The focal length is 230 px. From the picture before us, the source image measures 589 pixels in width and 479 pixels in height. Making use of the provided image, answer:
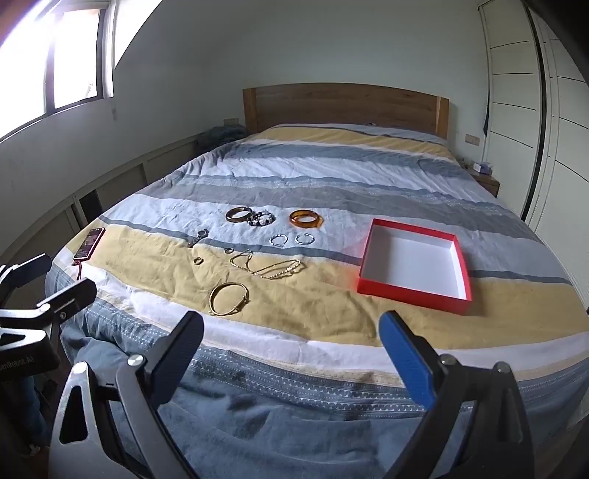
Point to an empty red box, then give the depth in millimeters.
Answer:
[414,295], 308 millimeters

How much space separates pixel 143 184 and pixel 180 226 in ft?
4.228

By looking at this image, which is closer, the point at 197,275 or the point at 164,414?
the point at 164,414

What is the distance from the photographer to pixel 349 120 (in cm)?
165.8

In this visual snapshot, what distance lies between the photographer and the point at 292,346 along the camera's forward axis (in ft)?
0.925

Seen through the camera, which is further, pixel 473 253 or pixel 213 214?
pixel 213 214

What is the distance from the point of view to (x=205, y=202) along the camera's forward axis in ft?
2.257

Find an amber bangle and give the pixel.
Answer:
(306, 218)

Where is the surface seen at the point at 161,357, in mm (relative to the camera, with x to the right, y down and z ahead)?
(-48, 41, 67)

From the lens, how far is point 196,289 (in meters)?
0.384

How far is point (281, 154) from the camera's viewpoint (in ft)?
3.843

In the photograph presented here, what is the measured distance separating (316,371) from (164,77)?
212.3 cm

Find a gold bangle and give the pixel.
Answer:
[228,299]

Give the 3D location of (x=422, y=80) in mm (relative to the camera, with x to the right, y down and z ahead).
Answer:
(1120, -1435, 1284)

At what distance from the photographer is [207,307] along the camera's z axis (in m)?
0.355

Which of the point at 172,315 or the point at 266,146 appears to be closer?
the point at 172,315

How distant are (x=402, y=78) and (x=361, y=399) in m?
2.144

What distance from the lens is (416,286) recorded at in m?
0.361

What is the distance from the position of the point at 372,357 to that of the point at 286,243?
0.292m

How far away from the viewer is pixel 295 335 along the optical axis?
301 millimetres
